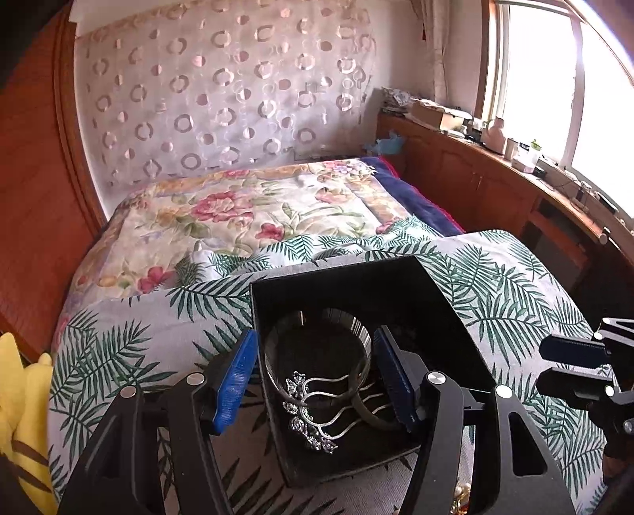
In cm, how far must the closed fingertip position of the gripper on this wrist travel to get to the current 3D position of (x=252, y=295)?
4.9

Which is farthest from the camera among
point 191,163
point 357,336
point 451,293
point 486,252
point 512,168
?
point 191,163

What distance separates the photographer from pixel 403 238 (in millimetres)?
700

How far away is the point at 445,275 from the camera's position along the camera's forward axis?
0.816 feet

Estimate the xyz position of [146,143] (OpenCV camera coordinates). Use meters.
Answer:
(-1.289, -0.952, 1.322)

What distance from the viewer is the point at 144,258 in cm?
64.3

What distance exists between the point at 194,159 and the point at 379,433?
2.001 metres

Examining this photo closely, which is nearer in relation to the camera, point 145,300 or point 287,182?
point 145,300

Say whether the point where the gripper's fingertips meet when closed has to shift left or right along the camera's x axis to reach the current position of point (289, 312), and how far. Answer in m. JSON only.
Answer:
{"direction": "left", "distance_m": 0.021}

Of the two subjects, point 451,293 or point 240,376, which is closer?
point 240,376

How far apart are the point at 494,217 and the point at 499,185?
190 millimetres

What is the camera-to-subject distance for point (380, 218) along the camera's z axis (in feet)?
2.763

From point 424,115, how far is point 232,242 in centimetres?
156.9

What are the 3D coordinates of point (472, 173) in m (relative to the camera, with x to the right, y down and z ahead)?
(0.925, -0.570, 1.144)

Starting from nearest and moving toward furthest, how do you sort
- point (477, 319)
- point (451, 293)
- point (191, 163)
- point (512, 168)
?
point (477, 319) < point (451, 293) < point (512, 168) < point (191, 163)

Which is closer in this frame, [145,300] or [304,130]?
[145,300]

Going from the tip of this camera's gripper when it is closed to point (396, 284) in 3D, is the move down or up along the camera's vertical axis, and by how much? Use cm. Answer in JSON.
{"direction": "up", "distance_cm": 2.3}

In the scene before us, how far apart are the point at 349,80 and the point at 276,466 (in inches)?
84.80

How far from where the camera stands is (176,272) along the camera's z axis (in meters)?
0.591

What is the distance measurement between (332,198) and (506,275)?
2.610 feet

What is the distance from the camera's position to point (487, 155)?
39.66 inches

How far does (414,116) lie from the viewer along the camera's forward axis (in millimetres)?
1464

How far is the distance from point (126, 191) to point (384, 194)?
76.27 inches

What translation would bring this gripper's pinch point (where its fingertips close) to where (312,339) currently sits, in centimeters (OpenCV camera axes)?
(-0.3, 1.9, 5.0)

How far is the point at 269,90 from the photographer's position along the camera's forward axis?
142.7 cm

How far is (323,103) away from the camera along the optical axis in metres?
1.597

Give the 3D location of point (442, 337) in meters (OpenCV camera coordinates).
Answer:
(0.089, 0.048, 0.152)
